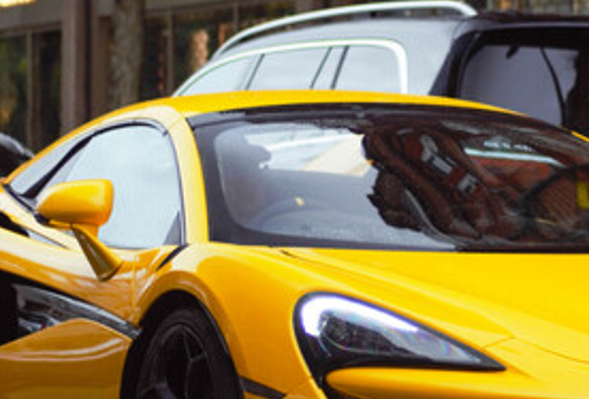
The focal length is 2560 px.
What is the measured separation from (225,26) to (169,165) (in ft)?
75.0

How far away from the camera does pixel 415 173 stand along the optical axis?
272 inches

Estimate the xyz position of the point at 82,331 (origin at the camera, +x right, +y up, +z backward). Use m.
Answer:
(-0.57, -0.36, -6.96)

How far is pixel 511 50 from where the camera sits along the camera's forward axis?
1066 cm

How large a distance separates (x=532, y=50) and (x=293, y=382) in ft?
16.5

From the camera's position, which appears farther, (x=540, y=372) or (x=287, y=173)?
(x=287, y=173)

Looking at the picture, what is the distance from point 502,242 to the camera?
6607 mm

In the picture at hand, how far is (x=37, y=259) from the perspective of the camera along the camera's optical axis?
7.35 meters

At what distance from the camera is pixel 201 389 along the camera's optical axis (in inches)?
249

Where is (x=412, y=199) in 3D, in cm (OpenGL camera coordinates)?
(31, 0, -678)

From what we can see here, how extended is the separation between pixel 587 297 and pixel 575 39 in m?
4.83

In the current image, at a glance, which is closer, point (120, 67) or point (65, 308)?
point (65, 308)

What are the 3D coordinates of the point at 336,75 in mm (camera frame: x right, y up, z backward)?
(187, 556, -11505)

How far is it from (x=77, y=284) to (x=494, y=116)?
1.40 m

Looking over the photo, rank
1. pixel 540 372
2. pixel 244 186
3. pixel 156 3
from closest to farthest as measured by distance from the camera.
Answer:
pixel 540 372 < pixel 244 186 < pixel 156 3

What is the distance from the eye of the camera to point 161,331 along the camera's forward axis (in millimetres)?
6507

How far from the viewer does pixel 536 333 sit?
19.3 ft

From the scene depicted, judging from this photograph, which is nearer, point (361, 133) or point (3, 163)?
point (361, 133)

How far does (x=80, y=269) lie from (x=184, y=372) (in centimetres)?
77

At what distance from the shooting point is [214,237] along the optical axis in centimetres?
657

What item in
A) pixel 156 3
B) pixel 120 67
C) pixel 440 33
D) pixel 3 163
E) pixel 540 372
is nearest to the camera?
pixel 540 372

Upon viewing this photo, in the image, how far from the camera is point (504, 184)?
6934 millimetres

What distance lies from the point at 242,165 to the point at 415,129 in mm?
571
